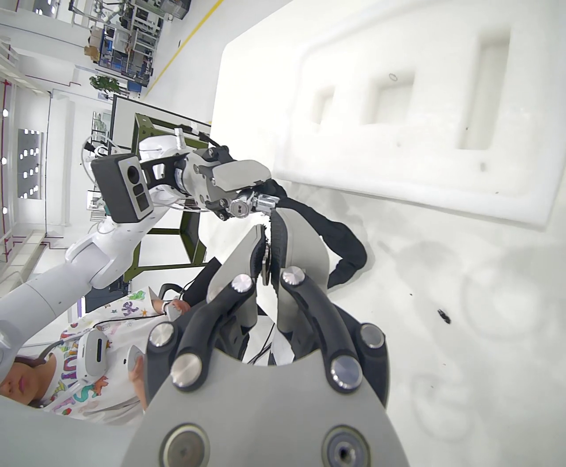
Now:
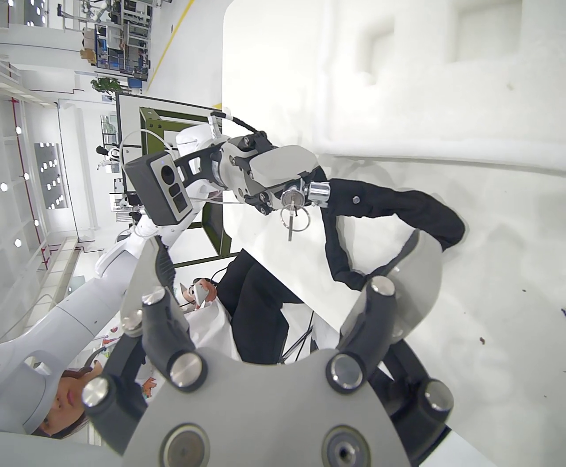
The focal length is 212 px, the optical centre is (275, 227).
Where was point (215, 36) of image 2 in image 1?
[219, 58]
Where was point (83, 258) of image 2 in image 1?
[47, 255]
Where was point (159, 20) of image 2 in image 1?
[168, 33]
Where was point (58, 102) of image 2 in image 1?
[52, 92]
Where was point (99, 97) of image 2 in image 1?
[95, 94]
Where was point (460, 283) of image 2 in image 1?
[371, 288]
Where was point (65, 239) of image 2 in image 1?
[31, 232]
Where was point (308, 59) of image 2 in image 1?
[282, 102]
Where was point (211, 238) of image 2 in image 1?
[186, 245]
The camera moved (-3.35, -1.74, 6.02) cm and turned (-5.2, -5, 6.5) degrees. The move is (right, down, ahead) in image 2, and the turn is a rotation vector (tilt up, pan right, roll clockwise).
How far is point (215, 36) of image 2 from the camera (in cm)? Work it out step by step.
Same point in image 1: (219, 58)
Lens distortion: too large to triangulate
Depth ≈ 191.1 cm
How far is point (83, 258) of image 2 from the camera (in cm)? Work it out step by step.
Same point in image 1: (47, 255)
Lens distortion: too large to triangulate
Depth ≈ 524.5 cm
